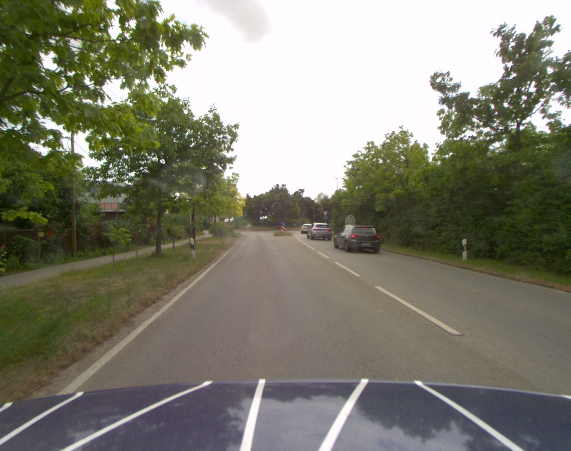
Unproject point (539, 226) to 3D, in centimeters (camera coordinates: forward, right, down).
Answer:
(1052, 813, 4)

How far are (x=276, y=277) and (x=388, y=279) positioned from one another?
3434 millimetres

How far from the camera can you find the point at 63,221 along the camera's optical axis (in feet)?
50.3

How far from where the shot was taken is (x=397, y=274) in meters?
10.3

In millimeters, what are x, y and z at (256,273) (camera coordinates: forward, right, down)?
(9983, -1023, 1600)

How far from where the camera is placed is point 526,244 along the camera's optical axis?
1097 cm

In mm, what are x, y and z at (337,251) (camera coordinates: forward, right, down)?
(18241, 2983, 1559)

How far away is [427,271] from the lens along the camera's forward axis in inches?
450

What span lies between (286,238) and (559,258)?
22.9 m

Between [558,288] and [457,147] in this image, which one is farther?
[457,147]

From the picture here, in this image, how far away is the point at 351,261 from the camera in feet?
44.6

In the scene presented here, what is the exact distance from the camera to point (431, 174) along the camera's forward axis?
13.3m

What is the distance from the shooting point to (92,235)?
16188 mm

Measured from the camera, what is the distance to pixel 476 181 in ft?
43.7

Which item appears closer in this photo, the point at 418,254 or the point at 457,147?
the point at 457,147

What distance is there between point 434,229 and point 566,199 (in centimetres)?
748

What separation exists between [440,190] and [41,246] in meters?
17.6

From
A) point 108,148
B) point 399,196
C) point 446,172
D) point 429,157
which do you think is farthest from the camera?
point 399,196

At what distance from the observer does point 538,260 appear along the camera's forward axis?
1064cm

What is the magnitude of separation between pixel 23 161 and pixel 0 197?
3752 millimetres

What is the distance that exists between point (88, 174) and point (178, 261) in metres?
4.96

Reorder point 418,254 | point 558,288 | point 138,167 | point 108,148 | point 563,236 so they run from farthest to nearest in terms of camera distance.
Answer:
point 418,254 > point 138,167 > point 563,236 > point 558,288 > point 108,148

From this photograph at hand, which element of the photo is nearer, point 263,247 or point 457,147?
point 457,147
